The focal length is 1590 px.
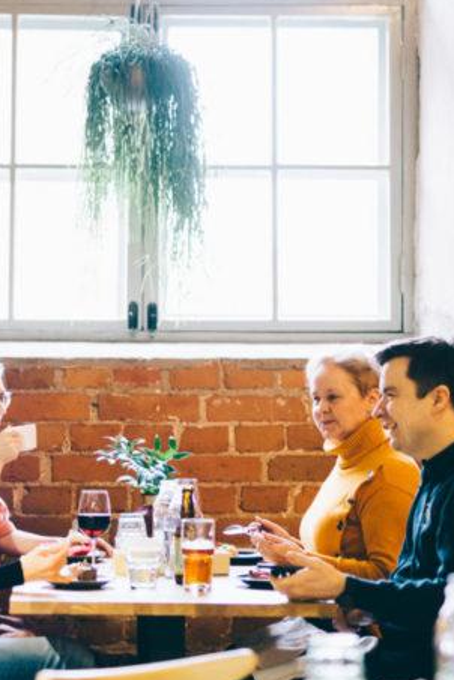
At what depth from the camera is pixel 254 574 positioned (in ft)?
13.2

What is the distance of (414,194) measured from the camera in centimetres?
528

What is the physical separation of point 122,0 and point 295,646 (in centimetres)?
223

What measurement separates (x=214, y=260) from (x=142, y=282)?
0.25 metres

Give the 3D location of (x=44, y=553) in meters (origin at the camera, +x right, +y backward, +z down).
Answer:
(-0.45, -3.94, 0.53)

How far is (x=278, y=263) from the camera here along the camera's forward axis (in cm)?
525

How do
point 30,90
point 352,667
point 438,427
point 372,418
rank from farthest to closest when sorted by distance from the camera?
1. point 30,90
2. point 372,418
3. point 438,427
4. point 352,667

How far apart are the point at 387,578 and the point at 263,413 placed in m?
1.01

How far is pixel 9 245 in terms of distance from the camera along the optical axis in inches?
204

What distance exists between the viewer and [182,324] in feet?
17.0

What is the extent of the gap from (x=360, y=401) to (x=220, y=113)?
1344 mm

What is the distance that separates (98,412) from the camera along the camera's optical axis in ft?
15.9

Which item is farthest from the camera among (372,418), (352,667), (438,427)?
(372,418)

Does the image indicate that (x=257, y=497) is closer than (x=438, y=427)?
No

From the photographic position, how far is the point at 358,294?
5281mm

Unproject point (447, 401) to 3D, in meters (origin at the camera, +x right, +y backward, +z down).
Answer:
(0.49, -3.60, 0.14)

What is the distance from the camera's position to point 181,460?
4.85 metres

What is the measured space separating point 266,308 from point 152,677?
255cm

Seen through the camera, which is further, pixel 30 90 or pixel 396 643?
pixel 30 90

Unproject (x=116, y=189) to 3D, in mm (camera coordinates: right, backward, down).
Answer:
(-348, -5002, -474)

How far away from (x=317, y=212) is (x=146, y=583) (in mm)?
1774

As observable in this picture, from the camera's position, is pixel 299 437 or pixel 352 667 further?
pixel 299 437

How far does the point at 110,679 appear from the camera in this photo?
2748mm
